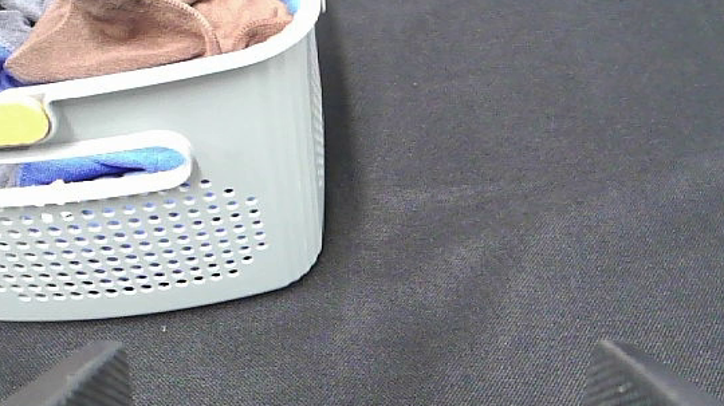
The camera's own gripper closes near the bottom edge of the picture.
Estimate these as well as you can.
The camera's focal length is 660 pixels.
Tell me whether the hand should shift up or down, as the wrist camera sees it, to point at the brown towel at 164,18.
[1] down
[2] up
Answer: 2
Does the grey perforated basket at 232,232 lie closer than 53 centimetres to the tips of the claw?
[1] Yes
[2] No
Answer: 1
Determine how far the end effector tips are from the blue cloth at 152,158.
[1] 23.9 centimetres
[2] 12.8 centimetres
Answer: 1
